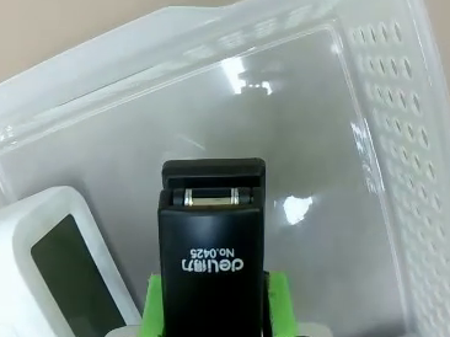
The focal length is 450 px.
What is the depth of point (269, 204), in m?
0.214
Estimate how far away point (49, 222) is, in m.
0.184
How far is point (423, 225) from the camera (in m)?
0.162
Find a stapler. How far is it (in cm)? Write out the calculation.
Position in the image: (213, 282)
Edge pixels: (164, 301), (262, 301)
Size in the image = 262 - 164 = 98 px
True size: about 2.7 cm
Depth = focal length * true size / size in the image = 450 * 2.7 / 98 = 12.4 cm
